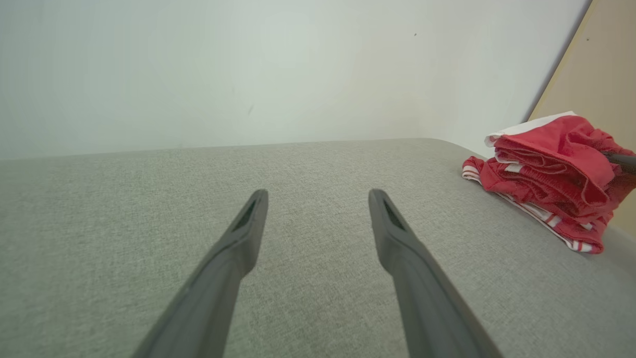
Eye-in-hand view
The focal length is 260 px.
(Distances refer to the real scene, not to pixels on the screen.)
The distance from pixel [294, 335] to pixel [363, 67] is 20.6 inches.
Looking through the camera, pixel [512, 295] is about 6.9 inches away.
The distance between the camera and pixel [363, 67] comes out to 20.8 inches.
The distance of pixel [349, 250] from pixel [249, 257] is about 3.9 inches.
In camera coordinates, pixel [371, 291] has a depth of 5.8 inches.
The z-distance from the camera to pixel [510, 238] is 9.4 inches.
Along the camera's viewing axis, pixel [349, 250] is 6.7 inches out.
